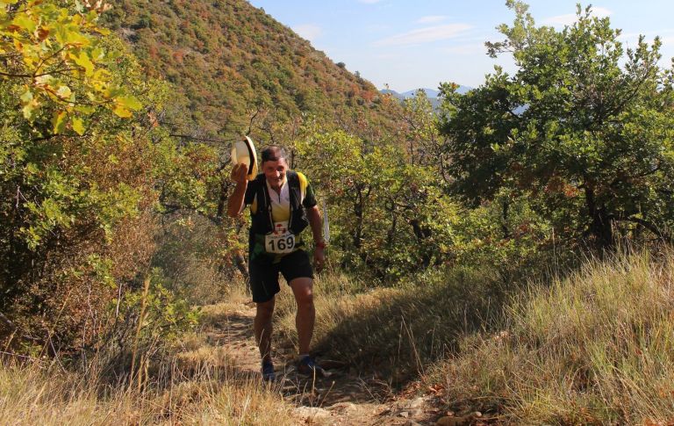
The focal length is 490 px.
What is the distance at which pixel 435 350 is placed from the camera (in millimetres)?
3650

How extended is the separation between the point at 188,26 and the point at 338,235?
40.5 metres

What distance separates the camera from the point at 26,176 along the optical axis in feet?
12.5

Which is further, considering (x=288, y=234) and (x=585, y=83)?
(x=585, y=83)

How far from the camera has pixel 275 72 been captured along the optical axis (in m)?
42.4

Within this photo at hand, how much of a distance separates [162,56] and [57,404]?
37.2m

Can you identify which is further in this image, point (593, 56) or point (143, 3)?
point (143, 3)

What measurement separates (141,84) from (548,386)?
8.31 m

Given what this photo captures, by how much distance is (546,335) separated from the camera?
3.05 m

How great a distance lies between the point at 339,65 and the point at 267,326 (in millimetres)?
52942

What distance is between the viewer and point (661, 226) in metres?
4.50

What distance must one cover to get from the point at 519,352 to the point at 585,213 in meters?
2.75

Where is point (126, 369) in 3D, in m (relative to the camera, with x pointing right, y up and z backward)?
(-1.68, -1.25, -3.91)

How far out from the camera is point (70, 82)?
417cm

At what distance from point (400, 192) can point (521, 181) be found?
8.63ft

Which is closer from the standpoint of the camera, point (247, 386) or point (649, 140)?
point (247, 386)

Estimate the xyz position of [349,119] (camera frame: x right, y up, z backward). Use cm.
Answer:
(64, 467, -2453)

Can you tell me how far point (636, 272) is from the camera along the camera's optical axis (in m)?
3.55

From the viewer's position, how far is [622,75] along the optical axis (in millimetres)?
4895

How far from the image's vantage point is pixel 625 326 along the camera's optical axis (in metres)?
2.80

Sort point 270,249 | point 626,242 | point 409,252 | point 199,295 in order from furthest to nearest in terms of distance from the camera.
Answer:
point 199,295 → point 409,252 → point 626,242 → point 270,249

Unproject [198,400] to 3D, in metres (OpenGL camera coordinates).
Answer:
(-0.86, -1.17, -3.04)

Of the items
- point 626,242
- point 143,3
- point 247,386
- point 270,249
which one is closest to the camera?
point 247,386
